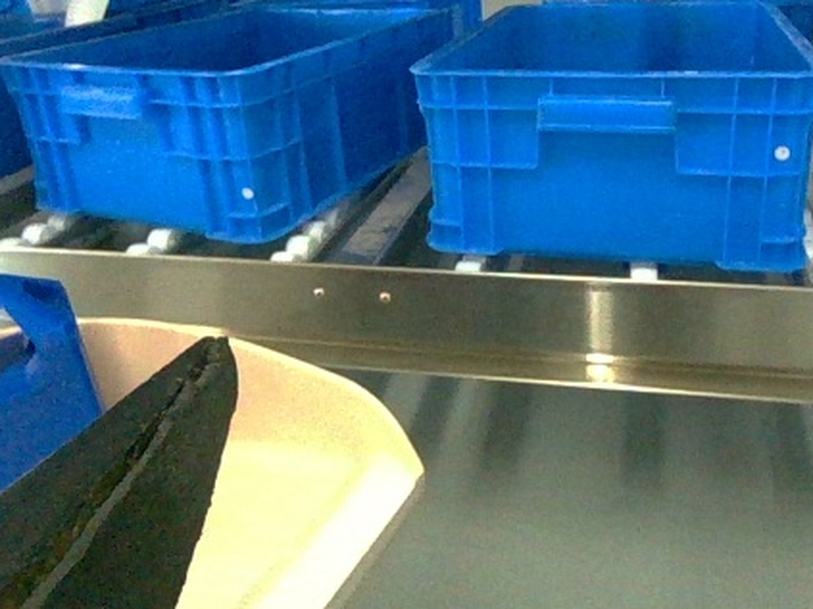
(1) The beige tray at <318, 460> — how much sideways and how much up or down to line up? Roughly is fine. Say it as you would aloud.
Solution: Sixty-six millimetres to the left; one hundred forty-nine millimetres down
(2) How far forward until the jaws are level with the beige tray at <318, 460>? Roughly is fine. Say it as you would aloud.
Solution: One hundred twelve millimetres
